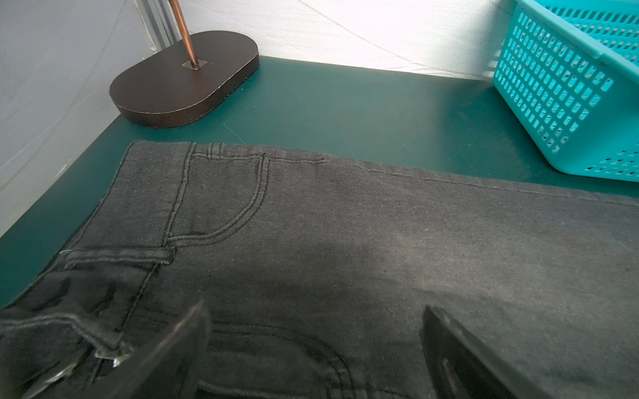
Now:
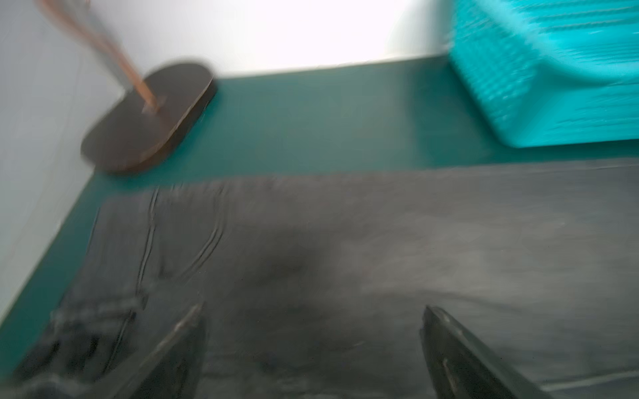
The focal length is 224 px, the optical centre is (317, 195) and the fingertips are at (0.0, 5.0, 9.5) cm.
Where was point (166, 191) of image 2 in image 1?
[204, 146]
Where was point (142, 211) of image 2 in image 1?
[177, 160]
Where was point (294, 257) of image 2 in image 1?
[342, 238]
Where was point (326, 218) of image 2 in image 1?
[376, 205]
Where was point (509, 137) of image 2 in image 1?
[560, 161]
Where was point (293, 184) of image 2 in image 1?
[342, 165]
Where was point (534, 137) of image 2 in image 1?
[588, 164]
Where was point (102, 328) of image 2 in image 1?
[122, 274]
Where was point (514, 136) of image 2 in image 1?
[566, 160]
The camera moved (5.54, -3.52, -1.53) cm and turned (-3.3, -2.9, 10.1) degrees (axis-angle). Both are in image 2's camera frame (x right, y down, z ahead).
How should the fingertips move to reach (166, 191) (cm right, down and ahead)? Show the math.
Match in image 1: (204, 146)
Lens distortion: small
Without the rotation = (204, 146) rotated by (3.3, 2.9, -10.1) degrees = (209, 153)
Disparity in x = 209 − 166 = 43 px
Pixels from centre = 209 − 317 = -108 px
Depth = (focal length × move right − pixels from centre × move ahead) ÷ disparity = (224 × 5.54 − (-108) × (-1.53)) ÷ 43 = (1240.96 − 165.24) ÷ 43 = 1075.72 ÷ 43 = 25.0 cm
Right of the camera ≈ -17.0 cm
Down from the camera ≈ -0.4 cm
Offset = (right, down, depth) − fingertips = (-17.0, -0.4, 25.0) − (0.0, 5.0, 9.5) = (-17.0, -5.4, 15.5) cm
Between the fingers? no
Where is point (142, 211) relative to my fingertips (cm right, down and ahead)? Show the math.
Match in image 1: (177, 160)
Lens distortion: small
Without the rotation = (177, 160) rotated by (3.3, 2.9, -10.1) degrees = (186, 172)
Disparity in x = 186 − 142 = 44 px
Pixels from centre = 186 − 317 = -131 px
Depth = (focal length × move right − pixels from centre × move ahead) ÷ disparity = (224 × 5.54 − (-131) × (-1.53)) ÷ 44 = (1240.96 − 200.43) ÷ 44 = 1040.53 ÷ 44 = 23.6 cm
Right of the camera = (x − centre x) × depth ÷ focal length = (142 − 317) × 23.6 ÷ 224 = -18.4 cm
Down from the camera = (y − centre y) × depth ÷ focal length = (211 − 195) × 23.6 ÷ 224 = 1.7 cm
Offset = (right, down, depth) − fingertips = (-18.4, 1.7, 23.6) − (0.0, 5.0, 9.5) = (-18.4, -3.3, 14.1) cm
Between the fingers? no
